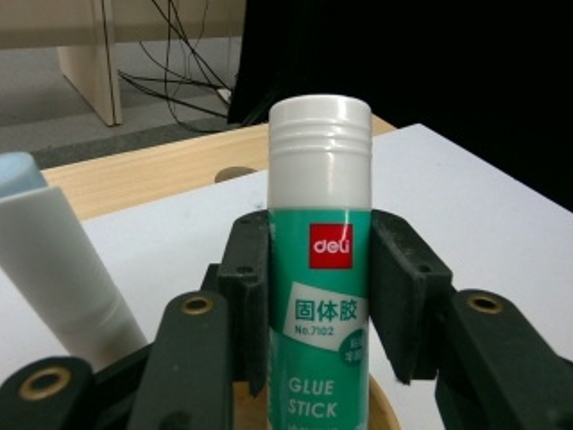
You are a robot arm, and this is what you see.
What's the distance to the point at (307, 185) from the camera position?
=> 80 millimeters
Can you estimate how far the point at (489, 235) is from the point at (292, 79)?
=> 1052 millimeters
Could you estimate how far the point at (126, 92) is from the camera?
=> 1827 millimeters
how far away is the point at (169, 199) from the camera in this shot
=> 290 millimeters
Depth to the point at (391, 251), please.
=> 74 millimeters
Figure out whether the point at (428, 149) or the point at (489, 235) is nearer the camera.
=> the point at (489, 235)
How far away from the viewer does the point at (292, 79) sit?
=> 1262 millimeters
